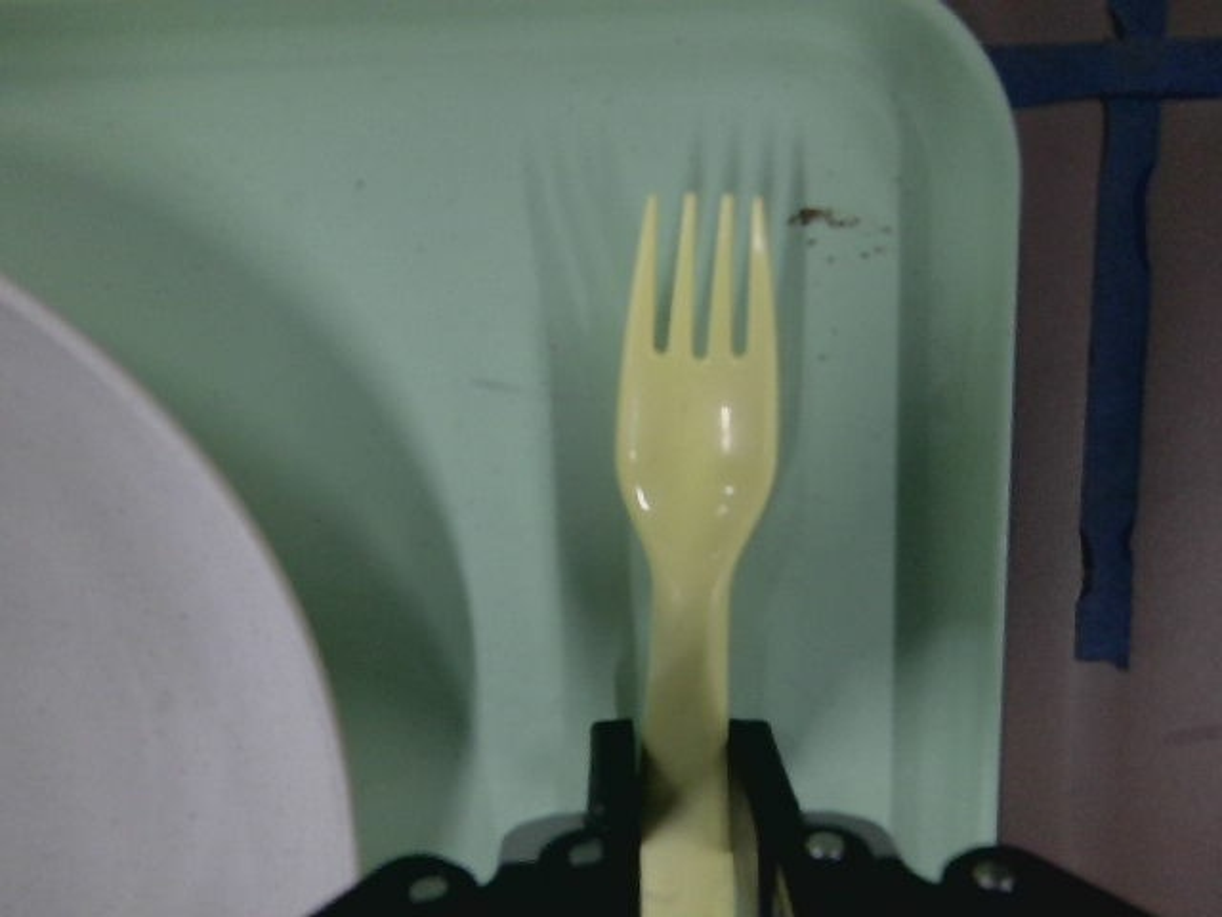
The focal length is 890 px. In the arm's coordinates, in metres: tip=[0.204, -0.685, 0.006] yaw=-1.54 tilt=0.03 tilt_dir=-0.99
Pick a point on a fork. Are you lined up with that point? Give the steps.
Fork: at (697, 405)
Going straight down, the gripper lands at: (681, 780)
Gap right in the picture ≈ 0.003 m
Gap up in the picture ≈ 0.068 m
Picture right, in the arm's axes = (cos(yaw), sin(yaw)) = (cos(-1.54), sin(-1.54)) = (0.031, -1.000)
Picture up, in the arm's axes = (-sin(yaw), cos(yaw)) = (1.000, 0.031)
Move = gap right × picture right + gap up × picture up = 0.003 × (0.031, -1.000) + 0.068 × (1.000, 0.031) = (0.068, -0.001) m
Target = tip + move = (0.204, -0.685) + (0.068, -0.001) = (0.272, -0.686) m
Length of the move = √(0.068² + (-0.001)²) = 0.068 m
Lined up (within 0.02 m)? 0.068 ≥ 0.02, so no
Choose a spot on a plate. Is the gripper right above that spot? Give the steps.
Plate: at (172, 765)
Going straight down, the gripper lands at: (681, 780)
Gap right in the picture ≈ -0.090 m
Gap up in the picture ≈ 0.007 m
Picture right, in the arm's axes = (cos(yaw), sin(yaw)) = (cos(-1.54), sin(-1.54)) = (0.031, -1.000)
Picture up, in the arm's axes = (-sin(yaw), cos(yaw)) = (1.000, 0.031)
Move = gap right × picture right + gap up × picture up = -0.090 × (0.031, -1.000) + 0.007 × (1.000, 0.031) = (0.004, 0.090) m
Target = tip + move = (0.204, -0.685) + (0.004, 0.090) = (0.208, -0.595) m
Length of the move = √(0.004² + 0.090²) = 0.090 m
Lined up (within 0.02 m)? 0.090 ≥ 0.02, so no
